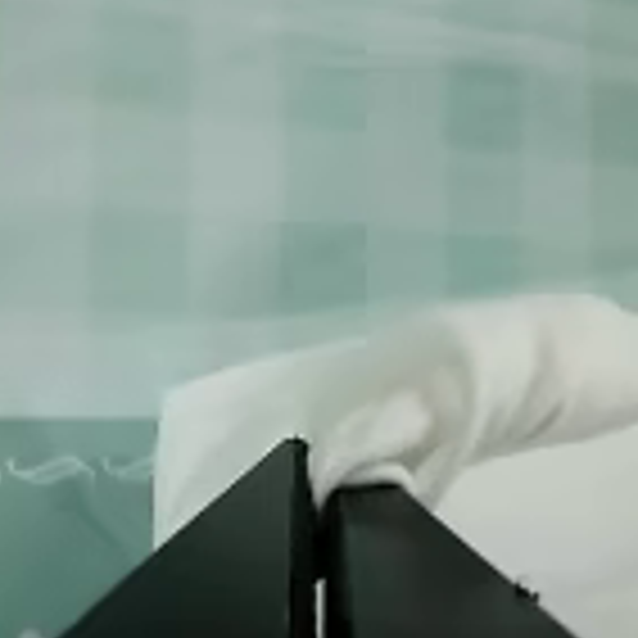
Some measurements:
Q1. Quick one: depth of the spot at pixel (124, 128)? Measure in m.
A1. 0.419 meters.

Q2. What's the as-the-crow-flies distance from the spot at pixel (2, 590) to the spot at pixel (174, 246)? Measure in m.
A2. 0.141 meters.

Q3. distance from camera to the spot at pixel (156, 314)? Measure in m.
A3. 0.416 meters.

Q4. how far between the spot at pixel (11, 29) and the spot at pixel (156, 314)
Measure in m.
A4. 0.120 meters.

Q5. How far away does the spot at pixel (183, 309) sit from the point where this was shot? Measure in m.
A5. 0.420 meters.

Q6. what depth is the spot at pixel (11, 29) at
Measure in m.
A6. 0.407 meters.

